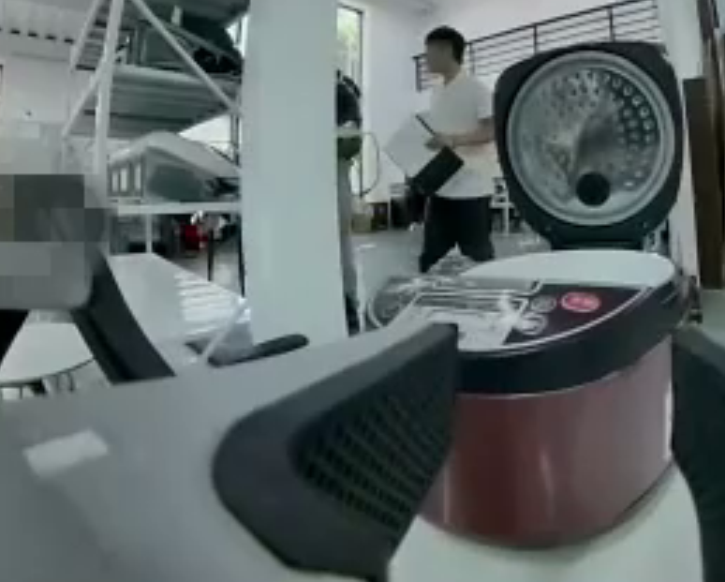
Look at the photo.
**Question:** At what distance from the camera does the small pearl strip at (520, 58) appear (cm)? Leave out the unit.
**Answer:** Small pearl strip not visible

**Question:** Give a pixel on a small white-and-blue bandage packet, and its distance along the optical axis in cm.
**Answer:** No small white-and-blue bandage packet visible

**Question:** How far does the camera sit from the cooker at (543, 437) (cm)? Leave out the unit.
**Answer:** 25.1

